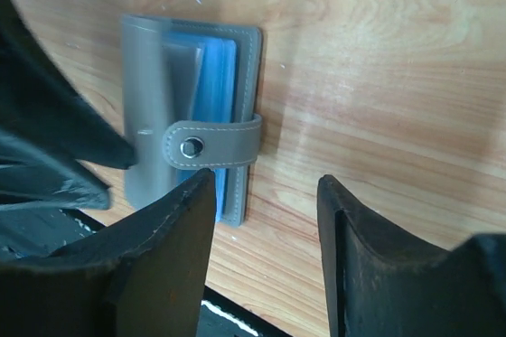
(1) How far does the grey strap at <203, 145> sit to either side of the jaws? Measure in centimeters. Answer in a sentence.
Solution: Centering the tool tip on the grey strap at <203, 145> calls for a sideways translation of 2.7 centimeters to the left.
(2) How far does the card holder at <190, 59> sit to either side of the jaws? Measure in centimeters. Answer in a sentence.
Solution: Centering the tool tip on the card holder at <190, 59> calls for a sideways translation of 3.7 centimeters to the left.
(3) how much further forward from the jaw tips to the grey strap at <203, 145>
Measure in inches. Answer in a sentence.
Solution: Along the tool axis, the grey strap at <203, 145> sits beyond the tool tip by 0.8 inches.
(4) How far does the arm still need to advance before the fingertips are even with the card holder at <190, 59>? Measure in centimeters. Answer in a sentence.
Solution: Looking down the gripper's axis, the fingertips are behind the card holder at <190, 59> by 6.1 centimeters.
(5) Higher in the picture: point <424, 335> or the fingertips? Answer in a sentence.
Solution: In the picture, the fingertips appear higher than point <424, 335>.
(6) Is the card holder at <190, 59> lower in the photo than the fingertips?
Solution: No.
